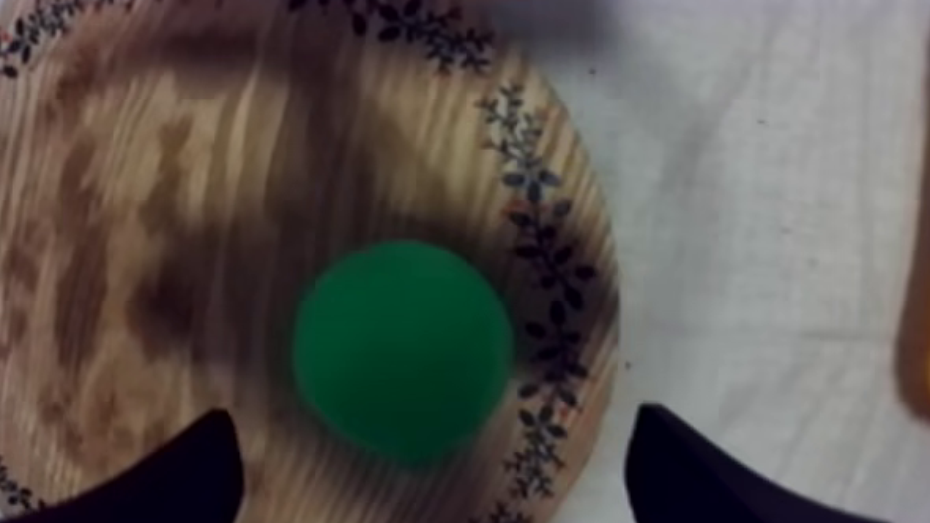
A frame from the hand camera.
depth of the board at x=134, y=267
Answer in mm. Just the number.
204
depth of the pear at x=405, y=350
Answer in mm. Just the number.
161
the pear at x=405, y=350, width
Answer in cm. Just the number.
6.1
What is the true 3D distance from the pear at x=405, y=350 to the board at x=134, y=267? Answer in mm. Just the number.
117
